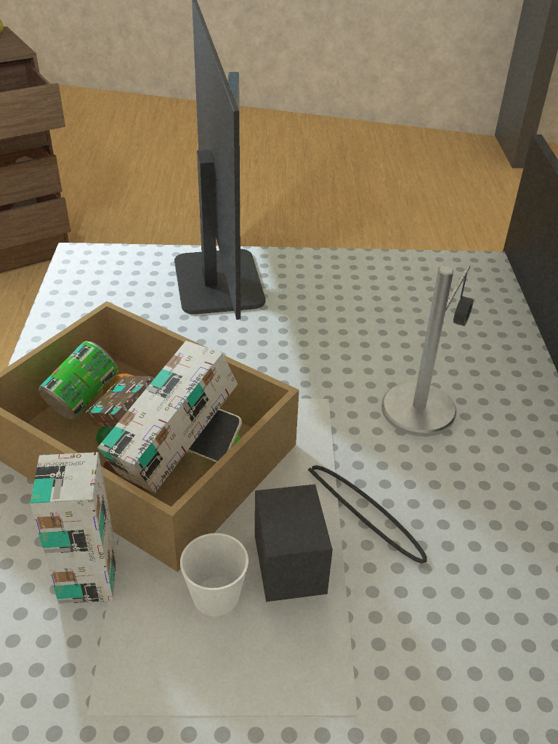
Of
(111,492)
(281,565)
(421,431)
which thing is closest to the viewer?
(281,565)

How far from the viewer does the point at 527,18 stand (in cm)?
344.2

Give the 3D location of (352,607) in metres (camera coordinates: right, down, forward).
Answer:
(0.098, 0.314, 1.024)

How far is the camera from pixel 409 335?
58.49 inches

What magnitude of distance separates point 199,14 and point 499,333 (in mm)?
832

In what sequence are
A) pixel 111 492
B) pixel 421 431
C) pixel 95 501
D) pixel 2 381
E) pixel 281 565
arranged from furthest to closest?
1. pixel 421 431
2. pixel 2 381
3. pixel 111 492
4. pixel 281 565
5. pixel 95 501

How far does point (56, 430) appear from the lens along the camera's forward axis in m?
1.257

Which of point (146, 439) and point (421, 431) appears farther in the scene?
point (421, 431)

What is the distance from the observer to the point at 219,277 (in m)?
1.603

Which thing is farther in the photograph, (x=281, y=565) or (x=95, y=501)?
(x=281, y=565)

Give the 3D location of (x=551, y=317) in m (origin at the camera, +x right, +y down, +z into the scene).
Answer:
(0.514, -0.104, 1.447)

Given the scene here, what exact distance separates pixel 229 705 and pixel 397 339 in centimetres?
77.9

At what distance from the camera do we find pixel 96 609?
1.012 meters

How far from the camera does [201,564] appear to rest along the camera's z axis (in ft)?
3.371

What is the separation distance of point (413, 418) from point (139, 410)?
18.59 inches

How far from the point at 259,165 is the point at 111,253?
2038 millimetres

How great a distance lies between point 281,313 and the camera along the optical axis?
1.530 m

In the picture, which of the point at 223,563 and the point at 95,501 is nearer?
the point at 95,501

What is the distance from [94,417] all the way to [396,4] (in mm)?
3181

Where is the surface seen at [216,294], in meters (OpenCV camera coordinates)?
(-0.128, -0.157, 1.556)

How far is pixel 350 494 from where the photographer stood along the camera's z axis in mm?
1174

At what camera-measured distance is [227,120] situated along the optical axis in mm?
1155

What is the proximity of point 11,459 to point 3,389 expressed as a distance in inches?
4.30
